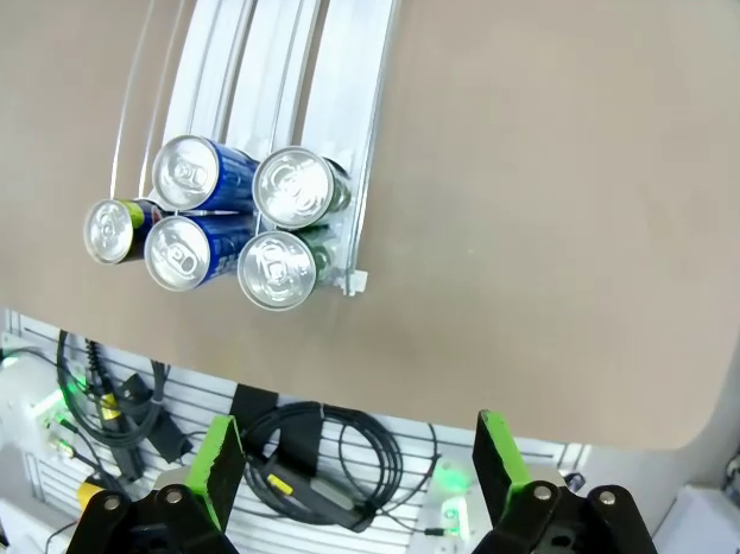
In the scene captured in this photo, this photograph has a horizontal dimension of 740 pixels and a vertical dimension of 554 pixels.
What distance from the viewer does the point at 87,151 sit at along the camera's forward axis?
16.23 inches

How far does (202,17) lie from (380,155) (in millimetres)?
248

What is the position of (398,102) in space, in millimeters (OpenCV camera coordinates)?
(27, -164, 384)

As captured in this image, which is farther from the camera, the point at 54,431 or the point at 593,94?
the point at 54,431

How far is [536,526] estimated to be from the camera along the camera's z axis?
0.076 meters

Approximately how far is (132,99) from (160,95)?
39 millimetres

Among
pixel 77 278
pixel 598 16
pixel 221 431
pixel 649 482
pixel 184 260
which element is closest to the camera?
pixel 221 431

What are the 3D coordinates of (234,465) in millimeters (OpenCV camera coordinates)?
(-41, 57, 118)

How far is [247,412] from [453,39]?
540mm

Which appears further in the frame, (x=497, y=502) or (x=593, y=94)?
(x=593, y=94)

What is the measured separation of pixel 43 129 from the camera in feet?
1.354

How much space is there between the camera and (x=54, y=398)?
574mm

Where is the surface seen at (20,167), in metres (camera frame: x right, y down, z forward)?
(-0.459, -0.147, 0.423)

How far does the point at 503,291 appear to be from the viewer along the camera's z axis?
0.403 meters

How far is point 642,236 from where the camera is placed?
38.4 centimetres

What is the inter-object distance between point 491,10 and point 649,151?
216 mm

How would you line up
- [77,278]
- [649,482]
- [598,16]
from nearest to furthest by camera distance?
[598,16] → [77,278] → [649,482]

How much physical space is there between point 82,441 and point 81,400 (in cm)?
7.4

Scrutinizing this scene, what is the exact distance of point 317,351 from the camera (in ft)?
1.391

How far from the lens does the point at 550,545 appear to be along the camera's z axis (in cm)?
7.9

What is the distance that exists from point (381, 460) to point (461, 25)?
0.560 metres

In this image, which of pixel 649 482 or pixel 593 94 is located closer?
pixel 593 94

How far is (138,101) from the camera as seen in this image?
15.74 inches
